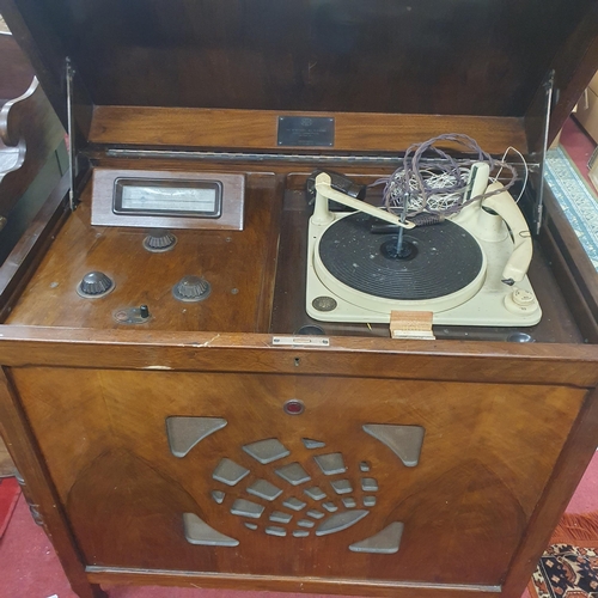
larger item between the dial glass and the turntable near (423,263) - The turntable
the cabinet front panel length - 0.75m
the black rubber platter size along longest axis - 0.24m
measured distance the turntable near (423,263) to the black rubber platter near (397,275) - 0.05m
